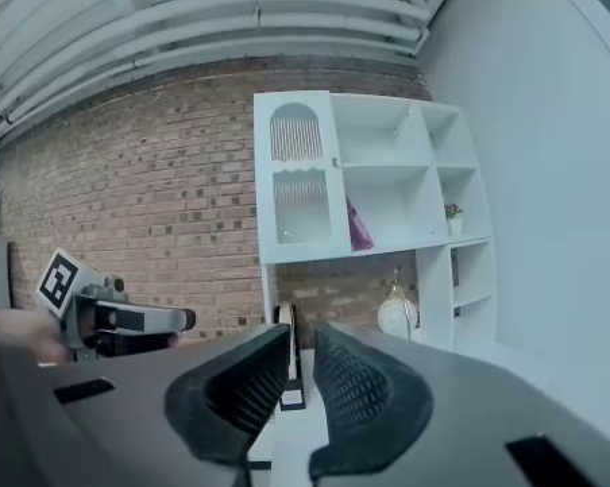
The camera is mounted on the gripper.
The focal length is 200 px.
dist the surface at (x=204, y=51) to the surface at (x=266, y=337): 1679 millimeters
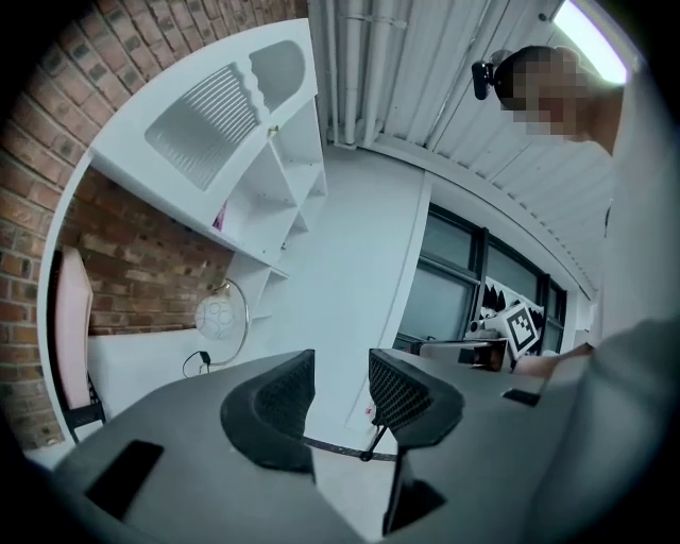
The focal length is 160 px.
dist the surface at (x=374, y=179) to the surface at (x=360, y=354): 1497 millimeters
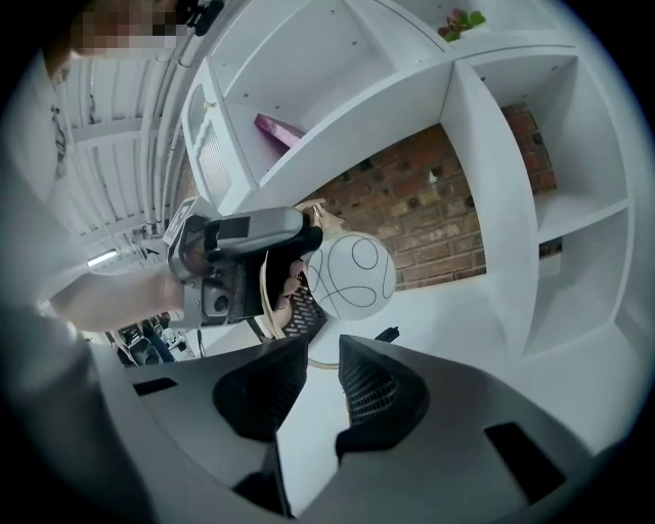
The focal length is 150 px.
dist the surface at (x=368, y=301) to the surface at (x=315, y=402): 355 millimeters
